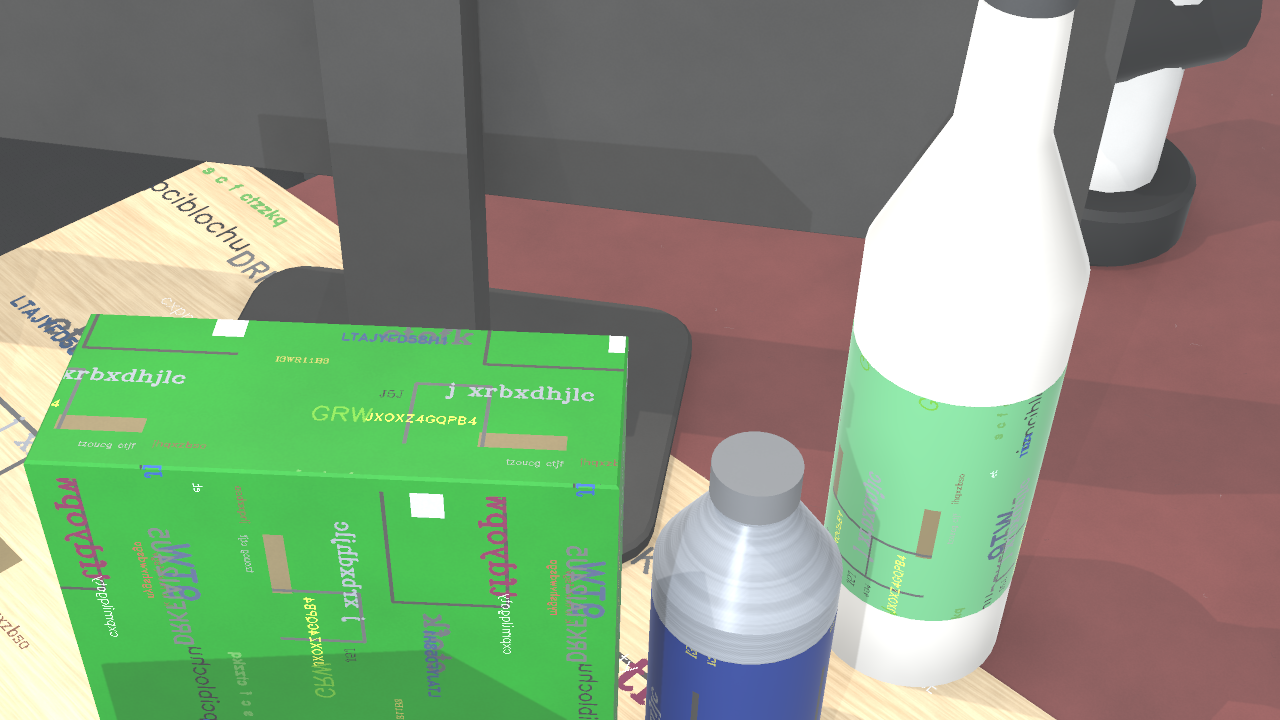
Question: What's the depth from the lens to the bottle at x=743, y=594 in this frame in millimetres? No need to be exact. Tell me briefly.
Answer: Its depth is about 536 millimetres.

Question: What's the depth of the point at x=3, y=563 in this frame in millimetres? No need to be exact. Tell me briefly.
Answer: Its depth is about 693 millimetres.

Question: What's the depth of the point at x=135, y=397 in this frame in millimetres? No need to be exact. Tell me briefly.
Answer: Its depth is about 467 millimetres.

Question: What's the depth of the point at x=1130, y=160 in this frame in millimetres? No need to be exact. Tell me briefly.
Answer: Its depth is about 851 millimetres.

